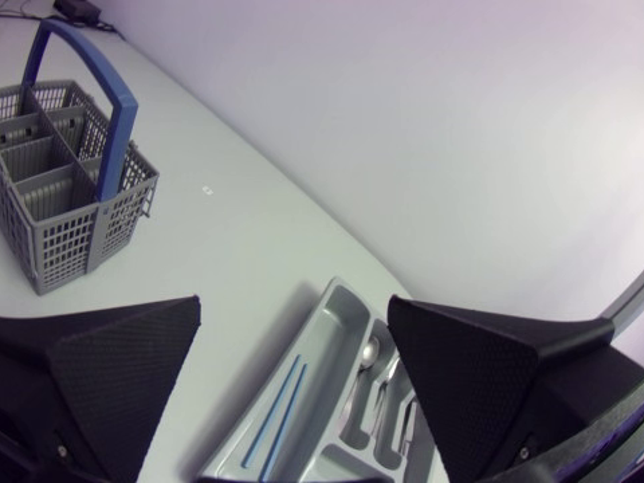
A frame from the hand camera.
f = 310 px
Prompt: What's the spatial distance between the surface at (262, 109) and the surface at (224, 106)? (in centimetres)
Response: It's about 11.3 centimetres.

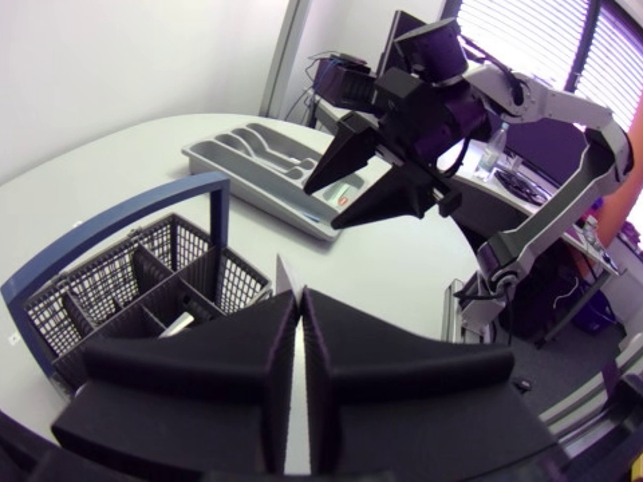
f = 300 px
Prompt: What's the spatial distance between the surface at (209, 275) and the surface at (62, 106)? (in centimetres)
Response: It's about 57.6 centimetres.

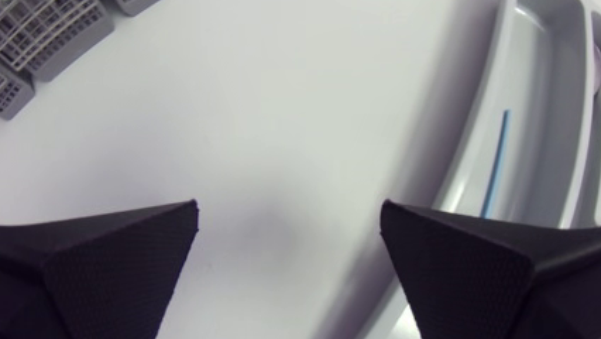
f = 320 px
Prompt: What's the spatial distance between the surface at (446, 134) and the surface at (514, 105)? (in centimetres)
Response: It's about 7.1 centimetres.

